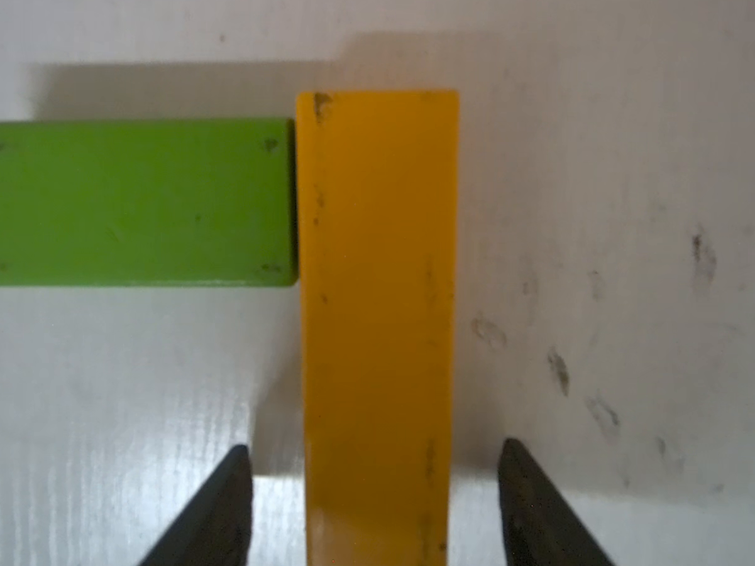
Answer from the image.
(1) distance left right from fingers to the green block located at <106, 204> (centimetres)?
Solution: I'd say 4.6 cm to the left.
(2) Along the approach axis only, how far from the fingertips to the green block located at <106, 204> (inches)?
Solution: Approx. 0.2 in.
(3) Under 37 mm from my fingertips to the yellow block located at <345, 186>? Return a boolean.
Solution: false
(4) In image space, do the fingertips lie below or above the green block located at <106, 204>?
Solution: The fingertips appear below the green block located at <106, 204> in the picture.
